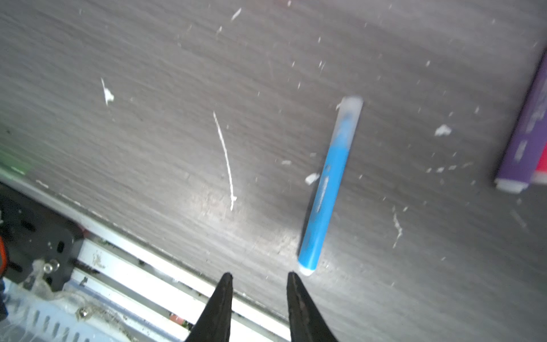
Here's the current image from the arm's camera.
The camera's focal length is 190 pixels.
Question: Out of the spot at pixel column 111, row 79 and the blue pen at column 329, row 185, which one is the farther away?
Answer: the spot at pixel column 111, row 79

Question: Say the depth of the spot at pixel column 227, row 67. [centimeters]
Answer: 15.7 cm

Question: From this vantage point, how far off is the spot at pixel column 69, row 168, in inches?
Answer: 7.0 in

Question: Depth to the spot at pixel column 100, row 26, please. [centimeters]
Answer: 16.4 cm

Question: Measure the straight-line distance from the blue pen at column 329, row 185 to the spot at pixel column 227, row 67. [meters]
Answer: 0.120 m

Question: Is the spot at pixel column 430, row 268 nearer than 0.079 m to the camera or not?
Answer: no

